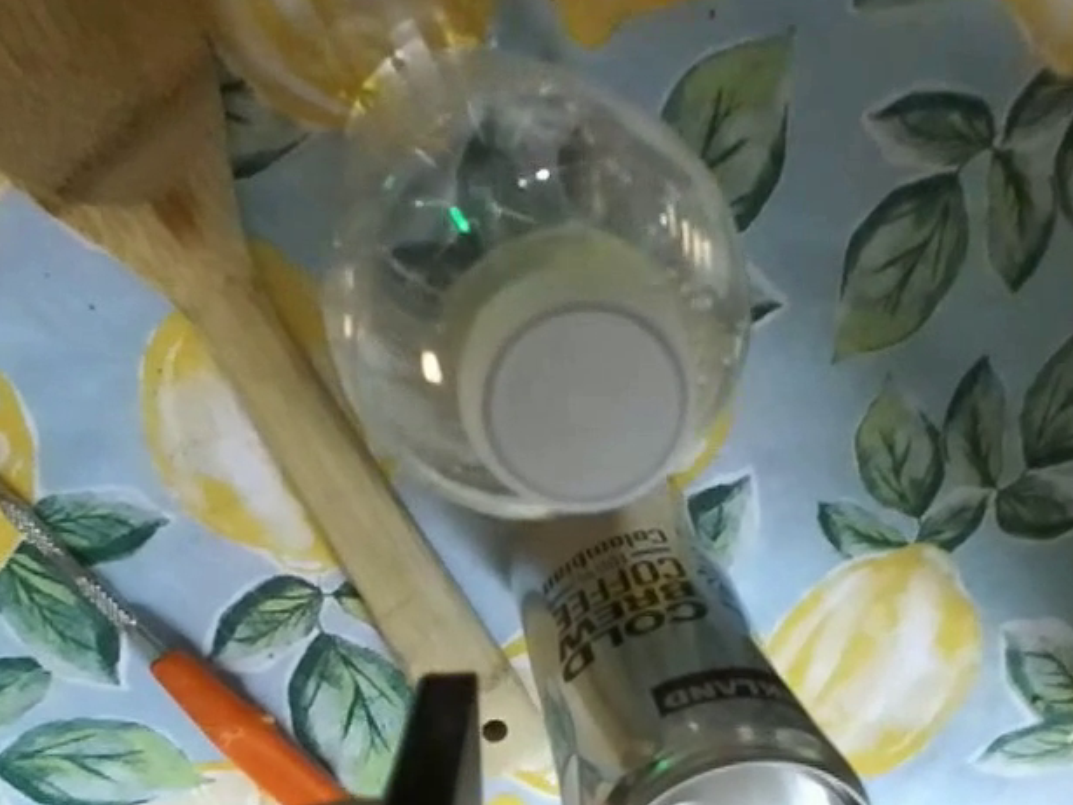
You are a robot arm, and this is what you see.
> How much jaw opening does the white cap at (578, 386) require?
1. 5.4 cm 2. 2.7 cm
2. 2.7 cm
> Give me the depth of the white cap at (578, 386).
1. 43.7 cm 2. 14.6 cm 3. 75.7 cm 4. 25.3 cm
2. 14.6 cm
